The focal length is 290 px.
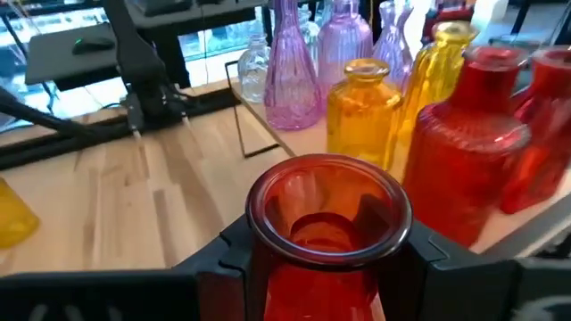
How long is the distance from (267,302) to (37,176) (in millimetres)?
664

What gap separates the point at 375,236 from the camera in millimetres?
85

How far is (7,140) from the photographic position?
2.069 feet

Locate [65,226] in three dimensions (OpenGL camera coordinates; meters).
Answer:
(-0.347, -0.099, -0.439)

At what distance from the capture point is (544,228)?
0.210 meters

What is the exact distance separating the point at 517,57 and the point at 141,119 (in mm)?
663

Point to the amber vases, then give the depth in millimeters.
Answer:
[362,112], 227 millimeters

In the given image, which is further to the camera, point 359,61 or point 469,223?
point 359,61

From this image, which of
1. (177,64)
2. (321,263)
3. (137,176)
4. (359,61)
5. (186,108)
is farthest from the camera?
(177,64)

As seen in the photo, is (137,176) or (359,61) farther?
(137,176)

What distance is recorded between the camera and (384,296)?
0.081 m

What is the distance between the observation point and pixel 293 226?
9.5cm

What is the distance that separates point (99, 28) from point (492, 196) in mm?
1484

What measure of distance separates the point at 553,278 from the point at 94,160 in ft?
2.252

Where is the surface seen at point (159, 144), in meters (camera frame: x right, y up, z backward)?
(-0.278, 0.035, -0.605)

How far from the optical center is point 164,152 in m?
0.582

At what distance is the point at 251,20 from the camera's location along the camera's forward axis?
1053mm

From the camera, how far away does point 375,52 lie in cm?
33.9
